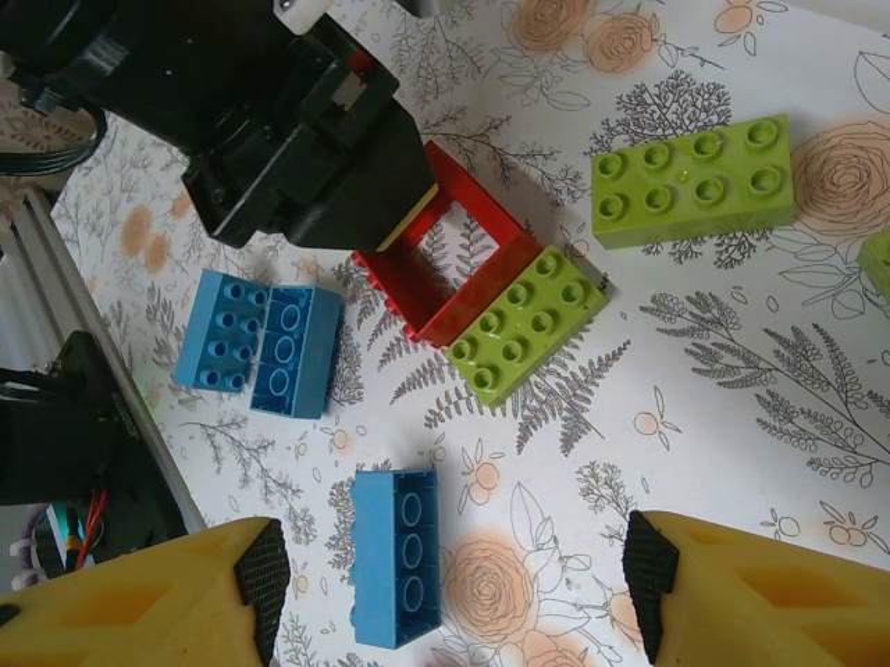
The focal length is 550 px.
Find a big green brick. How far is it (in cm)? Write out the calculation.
Position in the image: (721, 179)
Opposite edges: (685, 136), (698, 237)
Apparent span = √((698 − 685)² + (237 − 136)²) = 102 px
Real span ≈ 3.5 cm
Depth = focal length × real span ÷ apparent span = 550 × 3.5 ÷ 102 = 18.9 cm
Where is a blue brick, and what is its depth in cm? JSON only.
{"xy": [397, 607], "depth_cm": 20.1}
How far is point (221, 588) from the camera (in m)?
0.070
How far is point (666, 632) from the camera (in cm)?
7.8
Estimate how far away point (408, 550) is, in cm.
22.0
